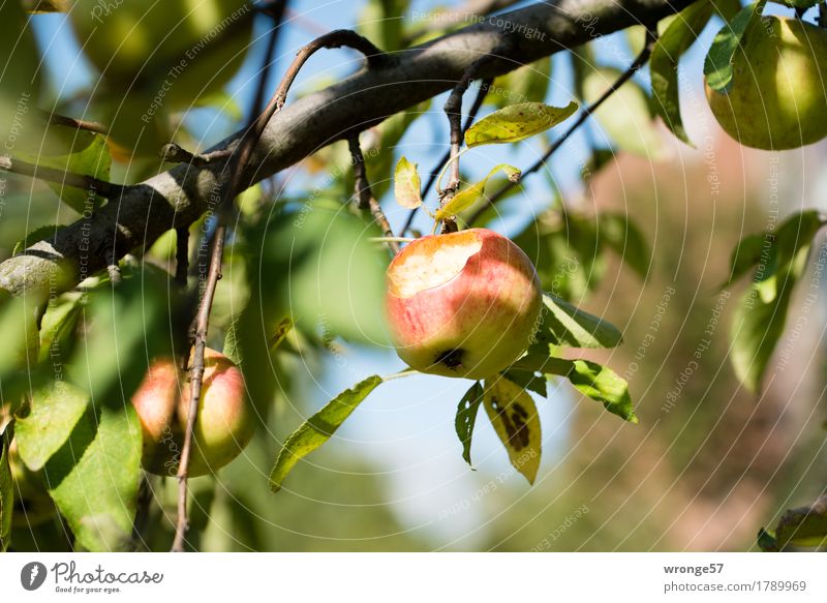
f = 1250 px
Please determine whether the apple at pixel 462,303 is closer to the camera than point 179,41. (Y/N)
N
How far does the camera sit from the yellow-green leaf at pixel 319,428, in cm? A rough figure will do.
53 cm
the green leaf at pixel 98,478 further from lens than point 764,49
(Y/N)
N
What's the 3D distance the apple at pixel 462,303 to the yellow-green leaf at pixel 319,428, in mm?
81 mm
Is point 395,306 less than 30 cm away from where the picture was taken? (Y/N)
N
